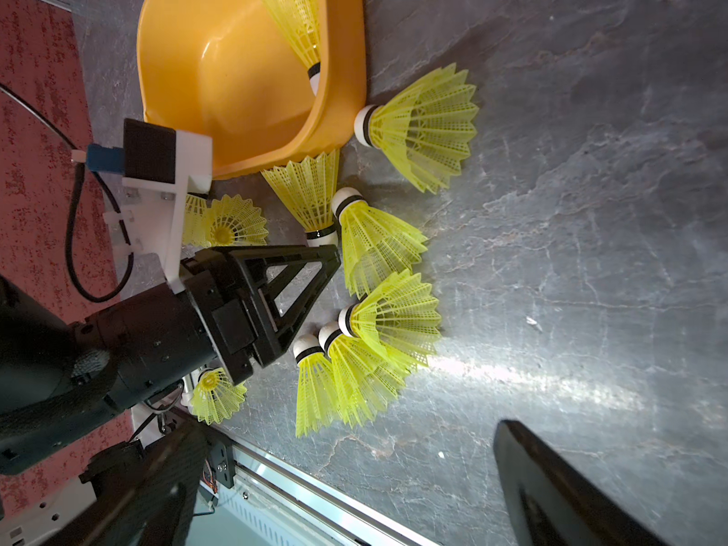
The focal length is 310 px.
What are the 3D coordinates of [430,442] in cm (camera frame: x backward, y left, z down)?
(-25.4, -5.3, 12.8)

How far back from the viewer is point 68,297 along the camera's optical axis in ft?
1.90

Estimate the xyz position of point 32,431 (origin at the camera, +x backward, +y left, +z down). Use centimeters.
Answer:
(-13.7, 15.7, 7.0)

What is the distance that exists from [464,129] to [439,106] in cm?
2.3

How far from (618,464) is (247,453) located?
1.309 ft

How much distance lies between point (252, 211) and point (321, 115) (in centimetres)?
16.4

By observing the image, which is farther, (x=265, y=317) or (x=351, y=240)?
(x=351, y=240)

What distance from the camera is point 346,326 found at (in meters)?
0.25

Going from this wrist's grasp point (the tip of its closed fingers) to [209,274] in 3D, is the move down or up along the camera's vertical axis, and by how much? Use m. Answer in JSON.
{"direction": "up", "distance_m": 0.048}

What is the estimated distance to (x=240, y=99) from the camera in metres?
0.31

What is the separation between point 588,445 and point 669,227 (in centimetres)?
12.4

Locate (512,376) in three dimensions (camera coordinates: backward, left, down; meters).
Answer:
(-0.212, -0.098, 0.064)

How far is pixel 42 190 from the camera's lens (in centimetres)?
54.4

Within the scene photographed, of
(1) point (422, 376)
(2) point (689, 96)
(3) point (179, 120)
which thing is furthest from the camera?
(3) point (179, 120)

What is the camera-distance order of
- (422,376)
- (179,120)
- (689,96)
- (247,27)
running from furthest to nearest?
(179,120), (247,27), (422,376), (689,96)

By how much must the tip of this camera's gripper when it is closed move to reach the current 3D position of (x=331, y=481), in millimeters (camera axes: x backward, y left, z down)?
(-231, 31, 157)

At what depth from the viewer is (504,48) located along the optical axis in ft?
0.60

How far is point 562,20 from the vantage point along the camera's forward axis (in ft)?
0.55

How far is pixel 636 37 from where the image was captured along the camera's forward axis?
15.5 centimetres

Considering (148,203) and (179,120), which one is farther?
(179,120)

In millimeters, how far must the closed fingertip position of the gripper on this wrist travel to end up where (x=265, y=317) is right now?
105

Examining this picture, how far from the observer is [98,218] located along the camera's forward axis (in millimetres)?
617

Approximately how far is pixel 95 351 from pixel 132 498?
0.13m

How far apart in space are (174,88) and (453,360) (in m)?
0.37

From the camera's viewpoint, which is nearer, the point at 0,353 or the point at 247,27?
the point at 0,353

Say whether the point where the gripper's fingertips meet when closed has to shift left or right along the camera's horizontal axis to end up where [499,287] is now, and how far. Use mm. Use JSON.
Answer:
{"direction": "right", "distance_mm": 93}

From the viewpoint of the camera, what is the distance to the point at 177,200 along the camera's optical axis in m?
0.17
